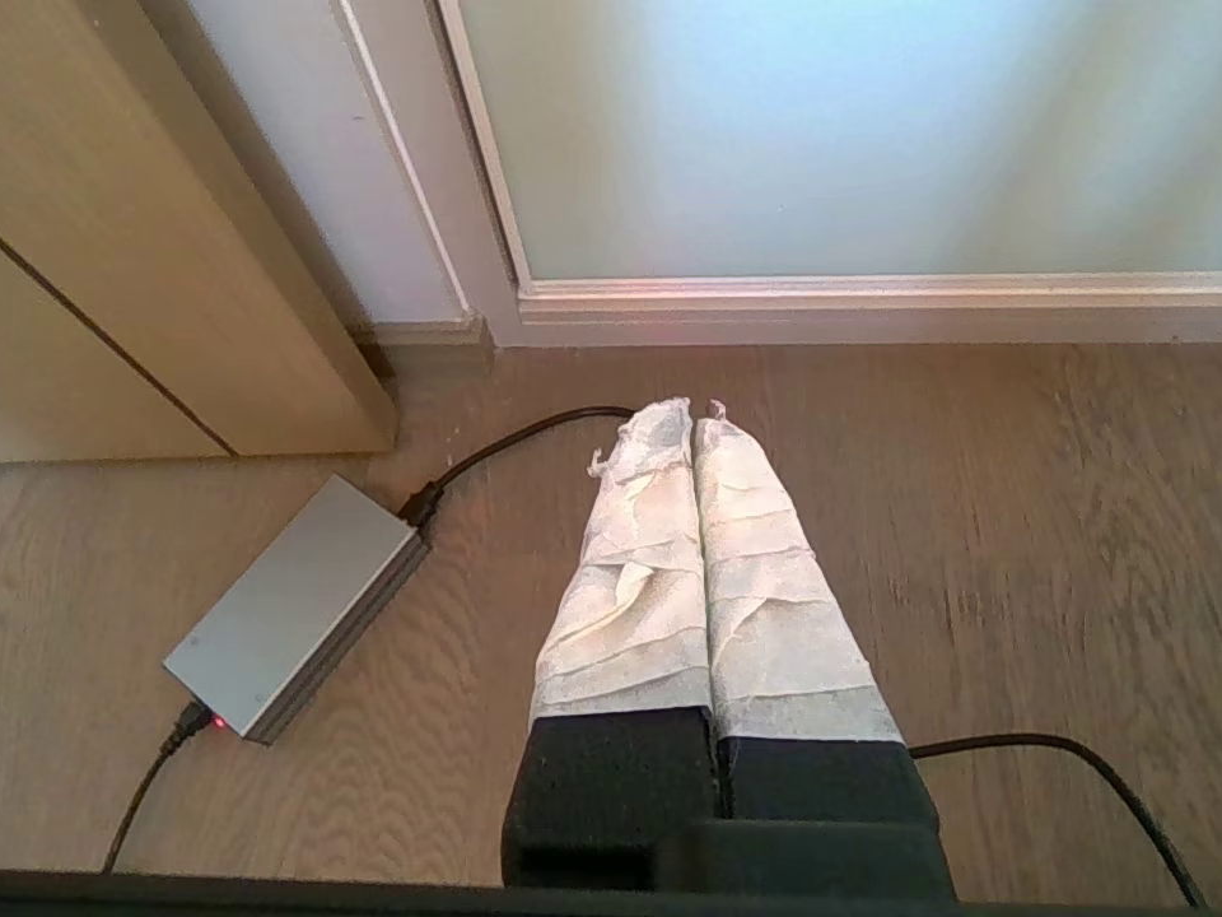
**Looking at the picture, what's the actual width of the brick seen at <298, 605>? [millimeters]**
110 mm

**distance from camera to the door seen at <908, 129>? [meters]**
0.613 m

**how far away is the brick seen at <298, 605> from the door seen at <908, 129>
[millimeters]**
612 mm

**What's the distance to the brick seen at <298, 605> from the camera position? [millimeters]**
694 mm

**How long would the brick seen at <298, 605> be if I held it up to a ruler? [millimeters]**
213 mm

